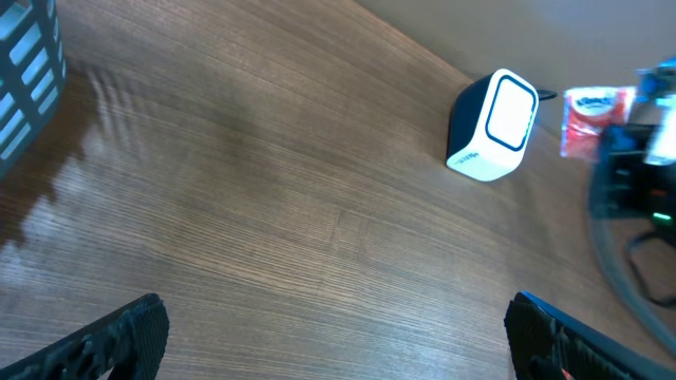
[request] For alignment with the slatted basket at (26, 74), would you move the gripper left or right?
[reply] left
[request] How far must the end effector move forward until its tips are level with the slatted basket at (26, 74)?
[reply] 13.3 centimetres
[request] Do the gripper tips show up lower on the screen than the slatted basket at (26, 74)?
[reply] yes
